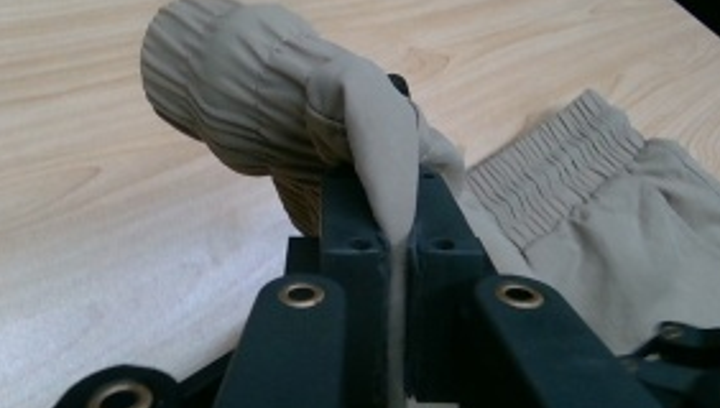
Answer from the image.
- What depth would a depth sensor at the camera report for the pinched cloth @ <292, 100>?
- Roughly 0.107 m from the viewpoint.
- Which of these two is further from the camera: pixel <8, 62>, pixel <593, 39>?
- Pixel <593, 39>, I'd say.
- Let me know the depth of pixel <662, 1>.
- It's about 0.515 m away.
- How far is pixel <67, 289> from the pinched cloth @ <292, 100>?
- About 0.153 m, straight-line.
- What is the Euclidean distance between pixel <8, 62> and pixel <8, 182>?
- Straight line: 0.071 m.
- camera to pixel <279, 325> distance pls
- Close to 0.066 m.
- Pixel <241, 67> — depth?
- Approximately 0.108 m.
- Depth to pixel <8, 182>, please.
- That's 0.224 m.
